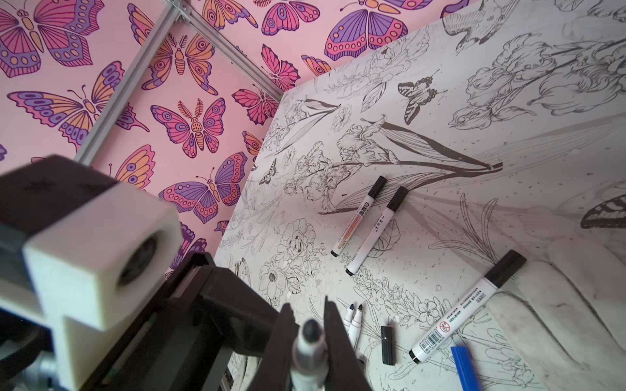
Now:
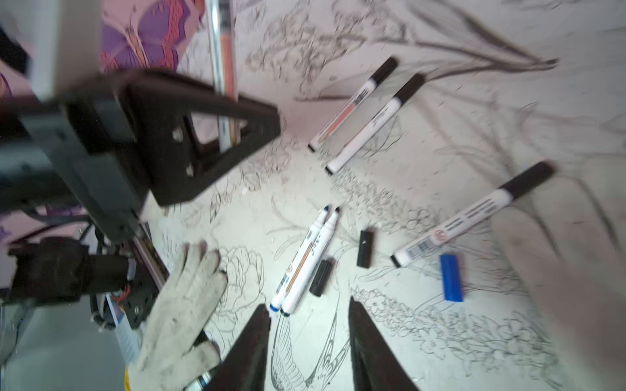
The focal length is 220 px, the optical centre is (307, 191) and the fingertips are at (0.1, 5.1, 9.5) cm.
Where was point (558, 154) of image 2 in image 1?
[527, 240]
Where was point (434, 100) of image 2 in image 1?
[419, 204]
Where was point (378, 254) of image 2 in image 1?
[401, 350]
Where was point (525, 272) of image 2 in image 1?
[531, 361]
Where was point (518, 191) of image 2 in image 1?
[499, 279]
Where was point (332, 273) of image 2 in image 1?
[366, 372]
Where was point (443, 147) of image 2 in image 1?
[434, 242]
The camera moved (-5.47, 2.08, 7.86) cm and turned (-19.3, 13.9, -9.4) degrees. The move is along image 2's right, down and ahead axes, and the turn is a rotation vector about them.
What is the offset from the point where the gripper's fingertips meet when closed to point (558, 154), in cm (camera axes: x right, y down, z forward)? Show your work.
In image 1: (527, 240)
Lens distortion: small
Without the rotation = (527, 240) rotated by (19.3, -13.9, 9.4) degrees = (432, 188)
Parallax in x = 432 - 558 = -126 px
Pixels from centre = 432 - 307 = 125 px
Depth = (focal length · move right - pixels from centre · move ahead) / parallax = (220 · (-5.47) - 125 · 7.86) / (-126) = (-1203.4 - 982.5) / (-126) = -2185.9 / (-126) = 17.3 cm
Right of the camera ≈ 19.8 cm
Down from the camera ≈ -2.7 cm
From the fingertips = (right, down, depth) - fingertips = (19.8, -2.7, 17.3) - (0.1, 5.1, 9.5) = (19.7, -7.8, 7.8) cm
Between the fingers? no
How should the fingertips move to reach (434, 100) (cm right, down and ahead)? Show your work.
In image 1: (419, 204)
Lens distortion: small
Without the rotation = (419, 204) rotated by (19.3, -13.9, 9.4) degrees = (362, 144)
Parallax in x = 362 - 434 = -72 px
Pixels from centre = 362 - 307 = 55 px
Depth = (focal length · move right - pixels from centre · move ahead) / parallax = (220 · (-5.47) - 55 · 7.86) / (-72) = (-1203.4 - 432.3) / (-72) = -1635.7 / (-72) = 22.7 cm
Right of the camera ≈ 13.2 cm
Down from the camera ≈ -8.7 cm
From the fingertips = (right, down, depth) - fingertips = (13.2, -8.7, 22.7) - (0.1, 5.1, 9.5) = (13.1, -13.8, 13.2) cm
Between the fingers? no
